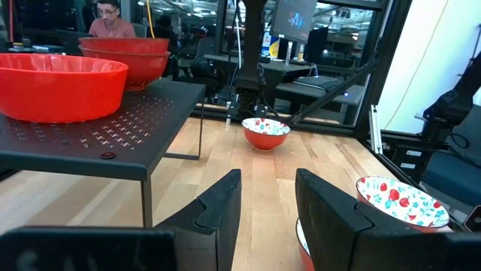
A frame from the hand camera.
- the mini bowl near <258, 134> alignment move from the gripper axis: Right 2 cm, then down 13 cm.
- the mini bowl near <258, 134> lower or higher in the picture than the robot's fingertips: Higher.
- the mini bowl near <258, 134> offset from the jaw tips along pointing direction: 43 cm.
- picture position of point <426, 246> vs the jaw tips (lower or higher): Lower.
